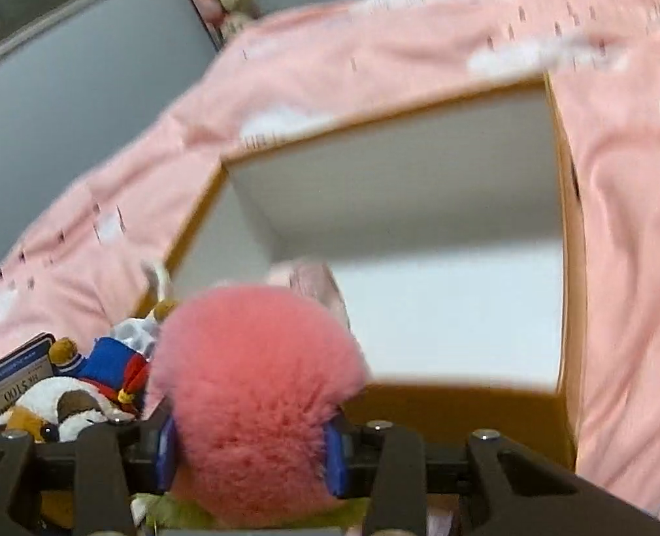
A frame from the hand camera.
### Report the depth value at the plush animal near (63, 409).
[A] 160 millimeters
[B] 96 millimeters
[A]

### What distance separates the spot at pixel (318, 341) from the camera?
[A] 124 millimeters
[B] 58 millimeters
[C] 566 millimeters
[D] 265 millimeters
[A]

### What is the depth value of the box near (397, 193)?
[A] 845 millimeters
[B] 196 millimeters
[C] 407 millimeters
[C]

